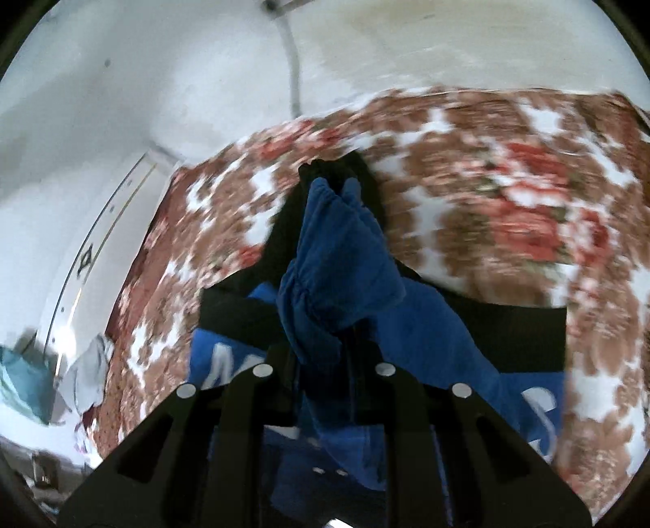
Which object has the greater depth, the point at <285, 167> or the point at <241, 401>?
The point at <285, 167>

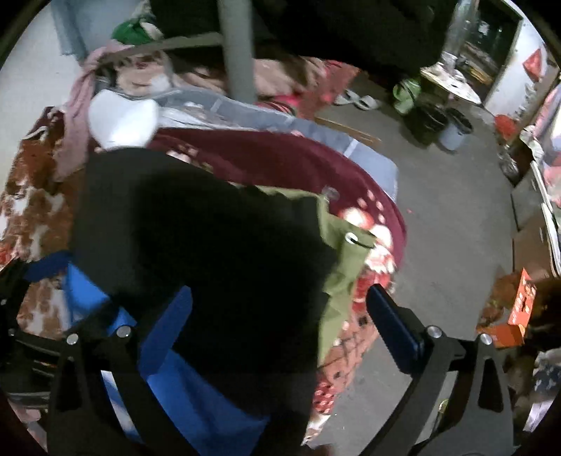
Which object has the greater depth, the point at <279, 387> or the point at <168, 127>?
The point at <168, 127>

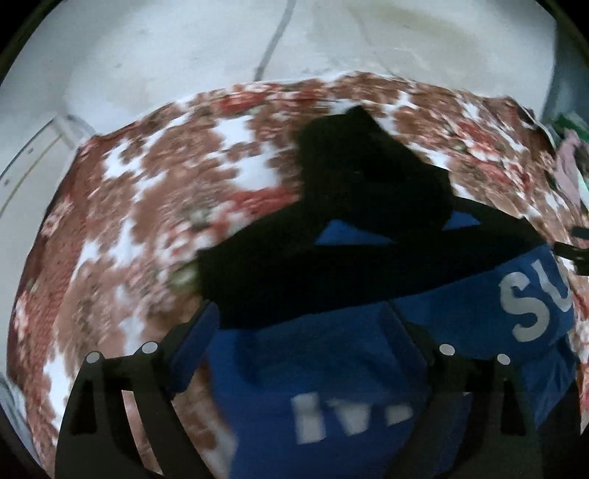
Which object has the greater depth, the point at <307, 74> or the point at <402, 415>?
The point at <307, 74>

